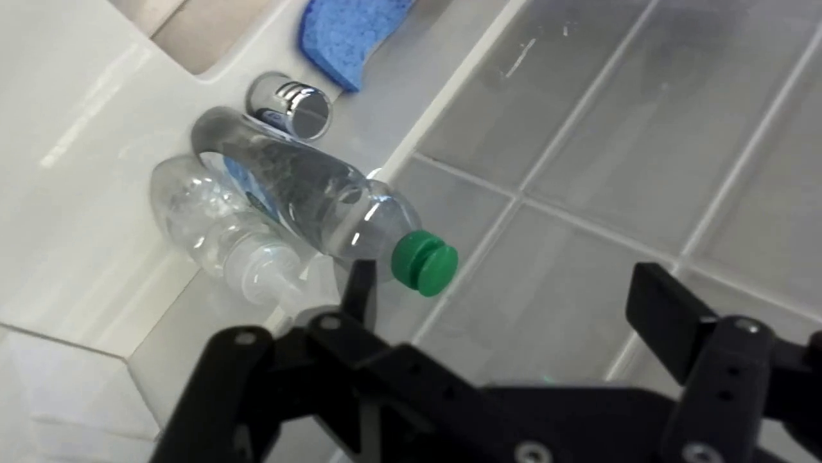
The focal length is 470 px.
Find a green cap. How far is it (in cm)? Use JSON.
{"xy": [424, 258], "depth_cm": 23.0}
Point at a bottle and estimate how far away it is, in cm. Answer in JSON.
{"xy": [343, 211], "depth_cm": 24.4}
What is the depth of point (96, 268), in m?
0.335
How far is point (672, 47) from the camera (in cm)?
30.7
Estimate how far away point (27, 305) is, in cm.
31.4
